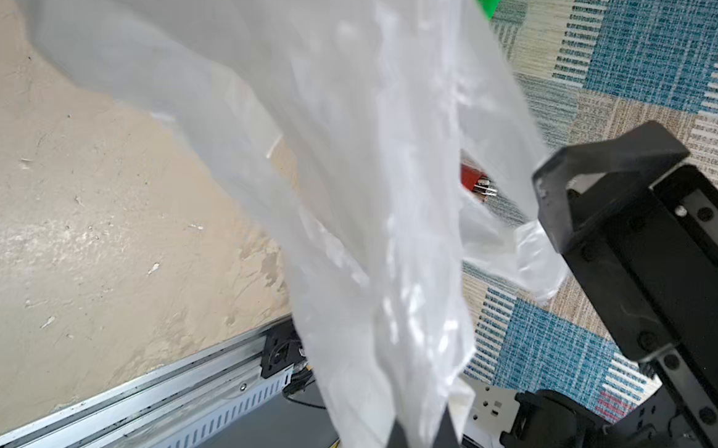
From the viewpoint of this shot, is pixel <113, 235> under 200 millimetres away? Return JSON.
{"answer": false}
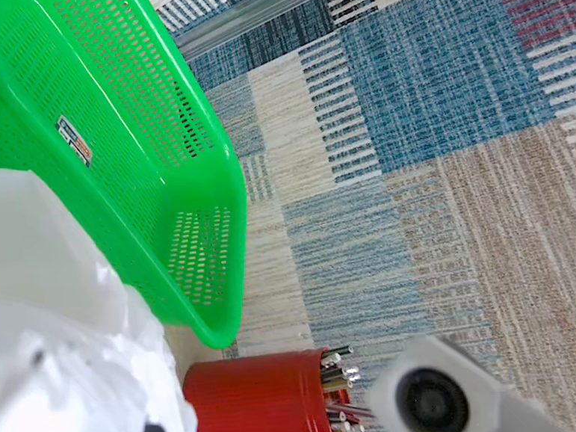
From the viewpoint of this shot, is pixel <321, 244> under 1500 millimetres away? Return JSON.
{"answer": true}
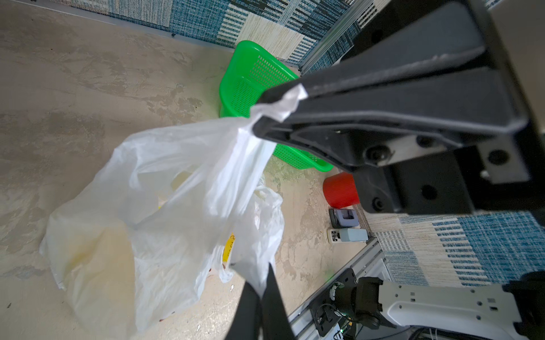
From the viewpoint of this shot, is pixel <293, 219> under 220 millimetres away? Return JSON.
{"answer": false}
